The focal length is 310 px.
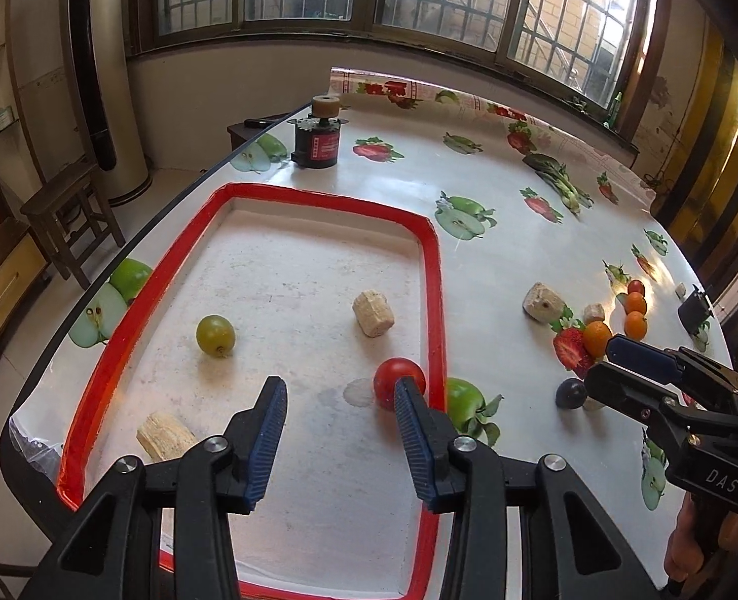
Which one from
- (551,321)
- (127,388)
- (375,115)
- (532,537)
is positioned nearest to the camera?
(532,537)

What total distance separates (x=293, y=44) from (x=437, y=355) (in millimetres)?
1500

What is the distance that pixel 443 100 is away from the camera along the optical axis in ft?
1.584

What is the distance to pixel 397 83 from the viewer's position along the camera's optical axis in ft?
1.549

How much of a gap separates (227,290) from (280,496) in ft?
0.509

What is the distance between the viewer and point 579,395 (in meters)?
0.198

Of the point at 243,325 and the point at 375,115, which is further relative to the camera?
the point at 375,115

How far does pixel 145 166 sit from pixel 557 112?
231.9 centimetres

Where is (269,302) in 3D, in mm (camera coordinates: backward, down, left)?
(-225, 1, 74)

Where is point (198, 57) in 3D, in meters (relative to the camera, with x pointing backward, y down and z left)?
(-1.068, -1.273, 0.841)

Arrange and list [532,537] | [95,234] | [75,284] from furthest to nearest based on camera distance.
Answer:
1. [95,234]
2. [75,284]
3. [532,537]

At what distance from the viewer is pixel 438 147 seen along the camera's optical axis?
0.478 m

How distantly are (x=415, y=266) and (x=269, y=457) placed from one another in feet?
0.731

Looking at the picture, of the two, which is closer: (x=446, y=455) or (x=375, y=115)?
(x=446, y=455)

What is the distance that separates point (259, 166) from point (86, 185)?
1472mm

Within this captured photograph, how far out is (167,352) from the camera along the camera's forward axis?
0.591ft

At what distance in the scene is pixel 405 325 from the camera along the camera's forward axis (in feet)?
0.779

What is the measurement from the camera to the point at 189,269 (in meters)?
0.229

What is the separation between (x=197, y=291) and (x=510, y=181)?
47.8 centimetres

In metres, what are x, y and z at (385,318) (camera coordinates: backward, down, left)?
(-0.210, 0.013, -0.011)

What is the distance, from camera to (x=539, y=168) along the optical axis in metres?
0.511

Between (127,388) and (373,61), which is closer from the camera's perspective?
(127,388)

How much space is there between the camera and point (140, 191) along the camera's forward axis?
1453 millimetres
